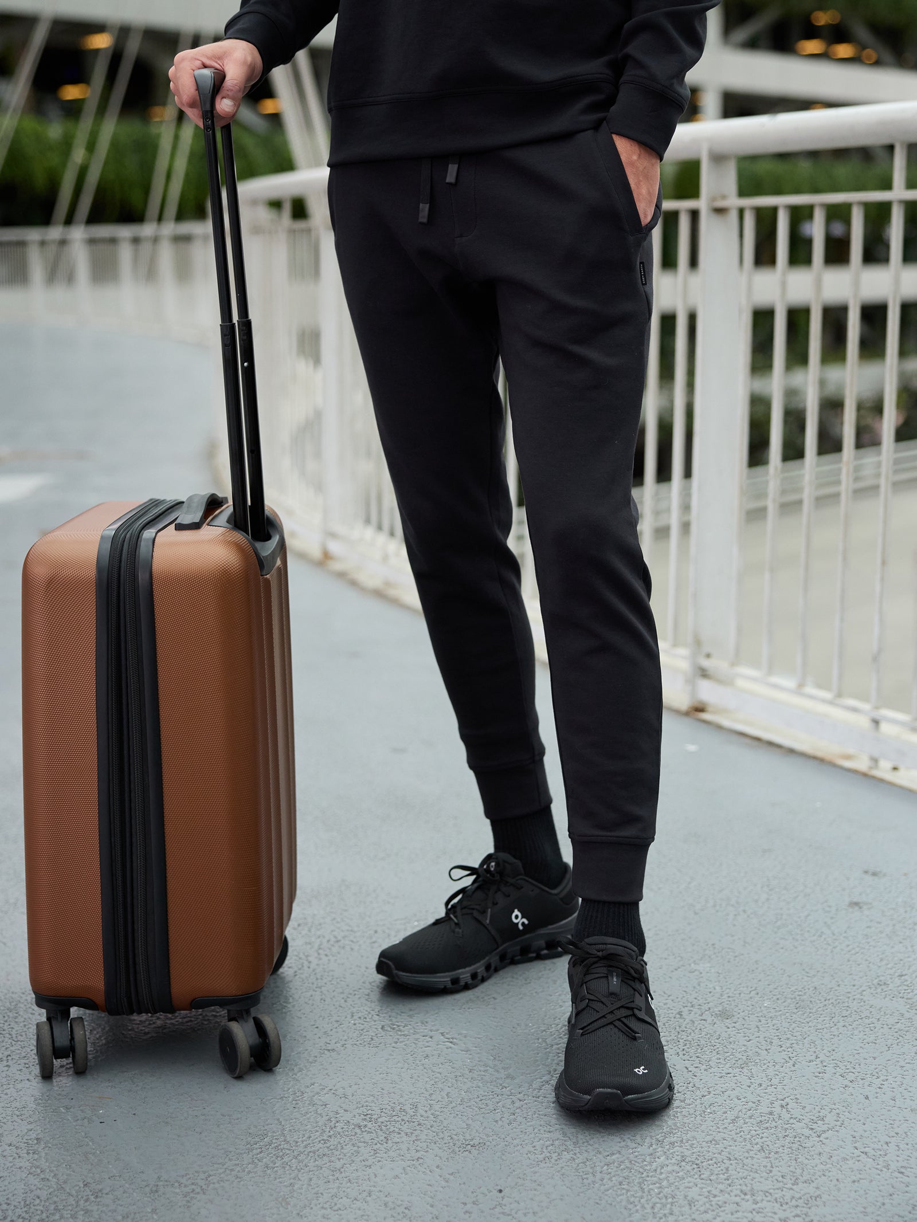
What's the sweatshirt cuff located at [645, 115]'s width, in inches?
Approximately 2.8 in.

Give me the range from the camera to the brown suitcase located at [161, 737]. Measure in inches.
Approximately 88.1 in.

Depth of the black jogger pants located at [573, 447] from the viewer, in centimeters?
Approximately 226.5 cm.

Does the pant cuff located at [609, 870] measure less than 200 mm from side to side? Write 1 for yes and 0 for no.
1

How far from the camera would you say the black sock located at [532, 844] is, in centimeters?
Approximately 259.7 cm.

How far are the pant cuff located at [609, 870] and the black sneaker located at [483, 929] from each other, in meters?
Approximately 0.290 m.

